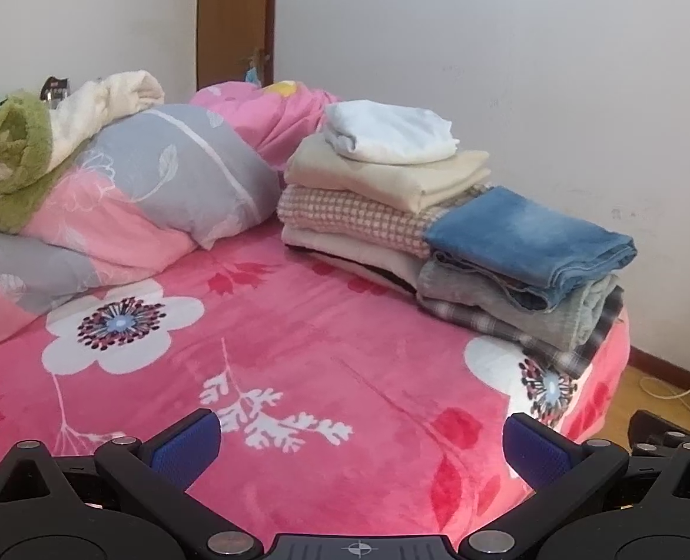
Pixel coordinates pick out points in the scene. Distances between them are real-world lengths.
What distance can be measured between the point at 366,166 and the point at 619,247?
1.105 feet

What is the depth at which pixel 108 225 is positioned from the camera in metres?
0.547

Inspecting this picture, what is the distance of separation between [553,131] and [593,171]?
174 mm

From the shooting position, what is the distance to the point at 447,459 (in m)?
0.346

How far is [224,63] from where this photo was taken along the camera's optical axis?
7.181ft

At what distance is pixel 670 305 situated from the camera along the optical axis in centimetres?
107.1

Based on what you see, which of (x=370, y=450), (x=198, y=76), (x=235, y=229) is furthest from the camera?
(x=198, y=76)

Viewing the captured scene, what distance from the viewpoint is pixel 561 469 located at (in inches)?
3.69

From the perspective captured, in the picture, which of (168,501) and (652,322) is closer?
(168,501)

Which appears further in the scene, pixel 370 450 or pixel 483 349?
pixel 483 349

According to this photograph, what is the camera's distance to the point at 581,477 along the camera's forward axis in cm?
7.3

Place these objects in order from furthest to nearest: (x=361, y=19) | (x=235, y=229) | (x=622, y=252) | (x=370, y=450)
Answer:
(x=361, y=19) > (x=235, y=229) > (x=622, y=252) > (x=370, y=450)

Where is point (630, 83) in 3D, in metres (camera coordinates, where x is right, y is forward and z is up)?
(0.797, 0.977, 0.576)

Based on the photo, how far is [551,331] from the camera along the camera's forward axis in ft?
1.411

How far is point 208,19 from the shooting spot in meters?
2.174

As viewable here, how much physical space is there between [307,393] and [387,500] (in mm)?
139

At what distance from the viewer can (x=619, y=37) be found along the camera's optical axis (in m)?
0.947

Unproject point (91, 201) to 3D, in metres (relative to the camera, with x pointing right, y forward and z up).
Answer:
(-0.338, 0.519, 0.110)

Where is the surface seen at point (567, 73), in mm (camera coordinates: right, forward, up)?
(651, 1102, 629)

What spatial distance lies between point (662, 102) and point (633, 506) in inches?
51.89

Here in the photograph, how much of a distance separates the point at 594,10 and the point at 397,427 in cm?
128.8

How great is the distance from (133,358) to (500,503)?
42.4 cm

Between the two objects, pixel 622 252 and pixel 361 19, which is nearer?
pixel 622 252
